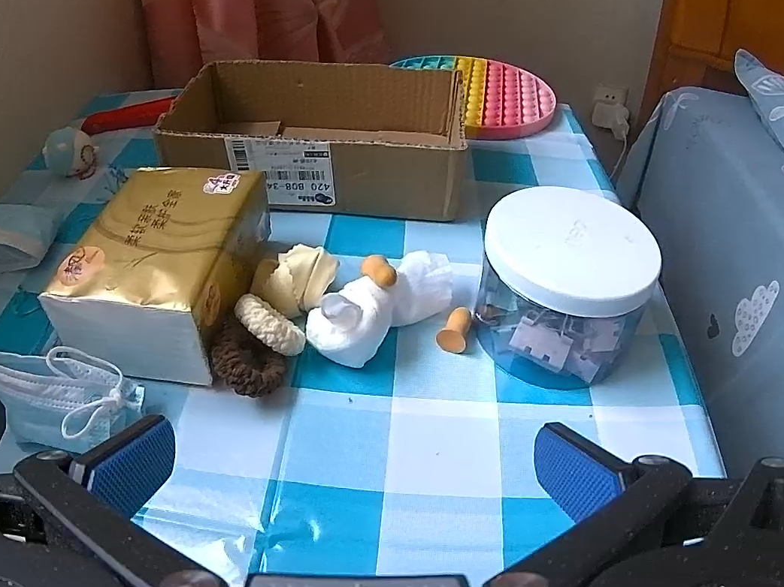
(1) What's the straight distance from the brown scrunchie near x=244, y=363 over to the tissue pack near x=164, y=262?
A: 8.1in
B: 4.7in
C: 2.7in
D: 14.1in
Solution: C
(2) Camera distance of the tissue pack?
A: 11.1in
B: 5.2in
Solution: A
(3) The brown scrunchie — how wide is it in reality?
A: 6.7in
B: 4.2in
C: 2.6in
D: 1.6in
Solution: D
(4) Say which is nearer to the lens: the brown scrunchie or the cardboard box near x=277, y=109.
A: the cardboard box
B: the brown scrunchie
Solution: B
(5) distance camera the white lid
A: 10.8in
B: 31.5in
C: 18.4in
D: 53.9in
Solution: A
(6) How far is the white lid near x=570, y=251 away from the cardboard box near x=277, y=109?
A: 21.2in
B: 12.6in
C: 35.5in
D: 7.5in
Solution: B
